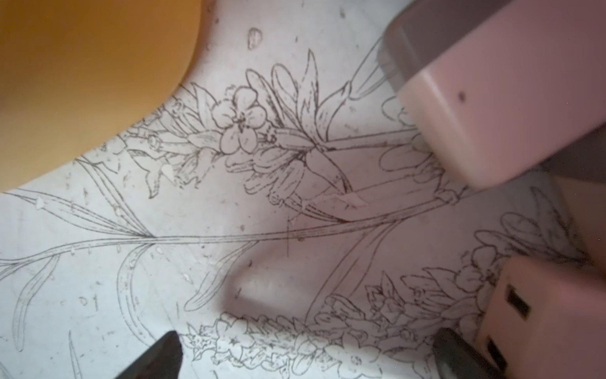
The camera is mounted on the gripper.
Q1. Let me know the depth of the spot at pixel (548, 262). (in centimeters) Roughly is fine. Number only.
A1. 8

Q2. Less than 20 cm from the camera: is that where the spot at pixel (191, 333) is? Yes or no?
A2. yes

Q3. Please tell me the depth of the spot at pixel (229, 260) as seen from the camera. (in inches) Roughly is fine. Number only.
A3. 4

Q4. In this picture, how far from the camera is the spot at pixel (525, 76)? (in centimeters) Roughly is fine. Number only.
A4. 6

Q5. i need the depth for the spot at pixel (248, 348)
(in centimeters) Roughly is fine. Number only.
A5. 11

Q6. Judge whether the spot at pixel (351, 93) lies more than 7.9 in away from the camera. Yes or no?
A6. no

